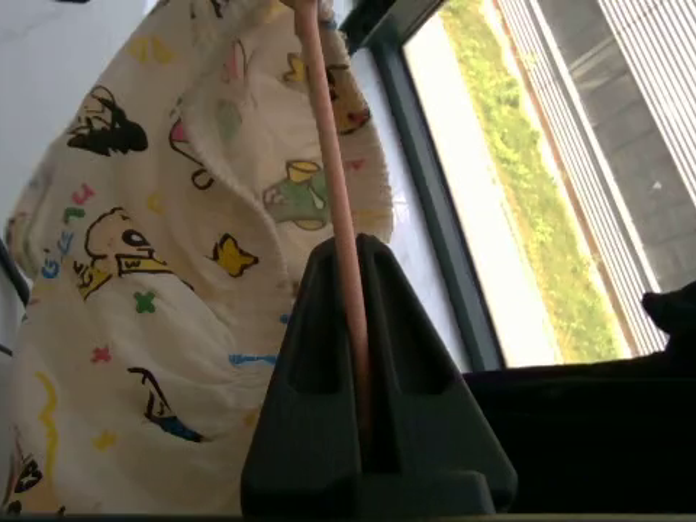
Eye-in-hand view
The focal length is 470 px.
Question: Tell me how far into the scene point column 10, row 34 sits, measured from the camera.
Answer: 83.4 centimetres

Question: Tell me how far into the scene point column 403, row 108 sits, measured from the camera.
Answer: 126.1 centimetres

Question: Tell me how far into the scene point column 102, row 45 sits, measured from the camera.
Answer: 92.0 centimetres

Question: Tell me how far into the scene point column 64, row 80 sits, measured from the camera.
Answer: 86.5 centimetres

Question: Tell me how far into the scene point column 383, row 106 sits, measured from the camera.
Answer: 127.4 centimetres

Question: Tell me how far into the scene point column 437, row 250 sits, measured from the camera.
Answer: 120.6 centimetres

